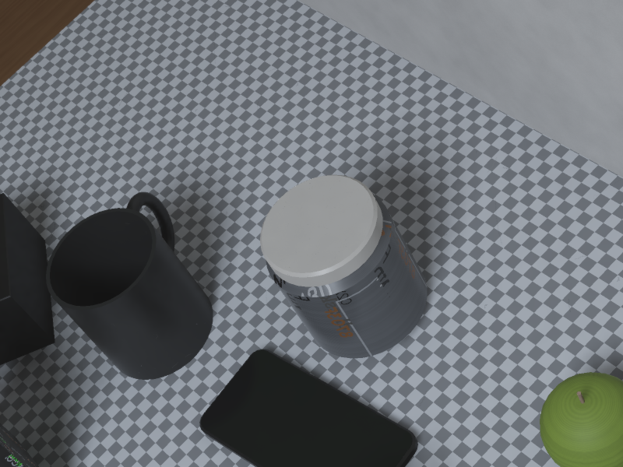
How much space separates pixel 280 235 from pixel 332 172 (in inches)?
6.72

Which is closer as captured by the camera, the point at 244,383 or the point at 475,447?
the point at 475,447

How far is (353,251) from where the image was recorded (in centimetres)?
90.9

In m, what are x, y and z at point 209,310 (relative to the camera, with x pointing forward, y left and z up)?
(1.055, 0.075, -0.056)

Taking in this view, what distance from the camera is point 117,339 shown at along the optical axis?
1003 mm

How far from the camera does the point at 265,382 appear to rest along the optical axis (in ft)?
3.266

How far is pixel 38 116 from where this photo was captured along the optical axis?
4.157 feet

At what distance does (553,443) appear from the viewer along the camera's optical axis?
84.5 centimetres

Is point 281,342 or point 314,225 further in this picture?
point 281,342

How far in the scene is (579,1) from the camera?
0.851 meters

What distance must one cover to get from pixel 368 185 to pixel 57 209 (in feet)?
0.907

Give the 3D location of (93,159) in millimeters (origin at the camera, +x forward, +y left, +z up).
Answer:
(1207, 183, 62)

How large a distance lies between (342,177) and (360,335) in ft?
0.351

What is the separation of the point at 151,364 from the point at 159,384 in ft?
0.063

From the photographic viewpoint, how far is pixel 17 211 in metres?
1.135

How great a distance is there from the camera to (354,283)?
91.9cm

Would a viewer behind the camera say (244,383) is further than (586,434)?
Yes
